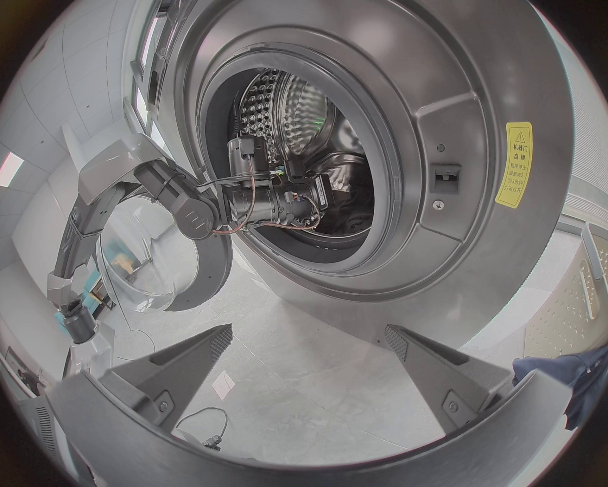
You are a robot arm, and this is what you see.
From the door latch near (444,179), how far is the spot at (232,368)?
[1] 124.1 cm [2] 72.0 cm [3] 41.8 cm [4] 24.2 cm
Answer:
2
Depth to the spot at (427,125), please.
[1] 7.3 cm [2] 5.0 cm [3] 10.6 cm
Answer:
1
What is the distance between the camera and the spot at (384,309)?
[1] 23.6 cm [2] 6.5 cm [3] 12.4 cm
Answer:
1
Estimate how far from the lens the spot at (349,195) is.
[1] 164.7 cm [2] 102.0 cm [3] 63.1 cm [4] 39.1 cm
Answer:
4
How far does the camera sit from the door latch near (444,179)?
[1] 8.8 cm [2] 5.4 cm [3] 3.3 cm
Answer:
1
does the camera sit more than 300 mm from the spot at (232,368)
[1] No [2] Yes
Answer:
2
